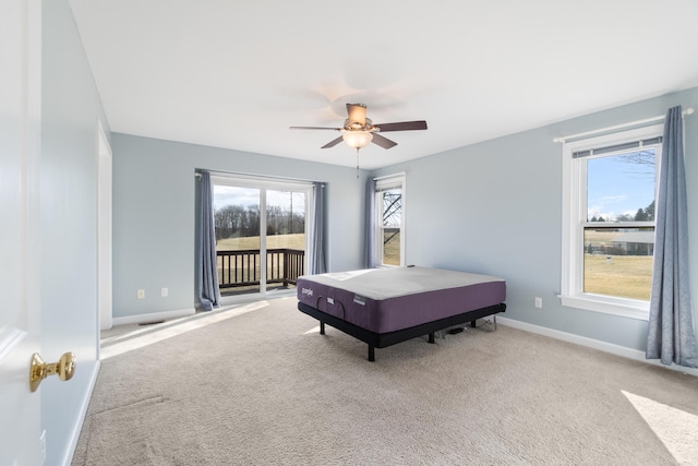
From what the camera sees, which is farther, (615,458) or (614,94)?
(614,94)

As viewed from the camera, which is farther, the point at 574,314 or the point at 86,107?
the point at 574,314

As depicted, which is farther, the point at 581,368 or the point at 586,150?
the point at 586,150

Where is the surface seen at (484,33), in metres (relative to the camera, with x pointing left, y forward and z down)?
(-0.85, 2.00, -1.25)

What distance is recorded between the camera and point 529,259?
384 centimetres

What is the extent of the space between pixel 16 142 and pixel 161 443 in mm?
1915

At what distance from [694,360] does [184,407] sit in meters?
4.00

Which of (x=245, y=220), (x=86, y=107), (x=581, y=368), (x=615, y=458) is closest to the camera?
(x=615, y=458)

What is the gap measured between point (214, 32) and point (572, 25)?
2.20m

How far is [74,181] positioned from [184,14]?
116 cm

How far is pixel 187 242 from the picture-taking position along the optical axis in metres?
4.47

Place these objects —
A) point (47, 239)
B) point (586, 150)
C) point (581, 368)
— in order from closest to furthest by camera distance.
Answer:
point (47, 239)
point (581, 368)
point (586, 150)

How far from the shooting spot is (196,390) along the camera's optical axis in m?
2.43

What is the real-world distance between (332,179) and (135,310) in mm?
3602

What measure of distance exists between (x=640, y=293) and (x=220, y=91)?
4425 mm

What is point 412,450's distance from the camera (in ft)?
5.86

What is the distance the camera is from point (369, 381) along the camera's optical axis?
257 cm

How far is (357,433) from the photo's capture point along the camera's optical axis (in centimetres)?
193

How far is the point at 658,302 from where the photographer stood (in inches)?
110

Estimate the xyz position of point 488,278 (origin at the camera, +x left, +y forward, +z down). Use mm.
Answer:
(-1627, 3725, 536)

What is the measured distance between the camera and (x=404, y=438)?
1888 millimetres

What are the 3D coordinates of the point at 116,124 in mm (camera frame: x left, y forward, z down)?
(2718, 3717, -1261)

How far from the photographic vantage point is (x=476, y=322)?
4.11 meters
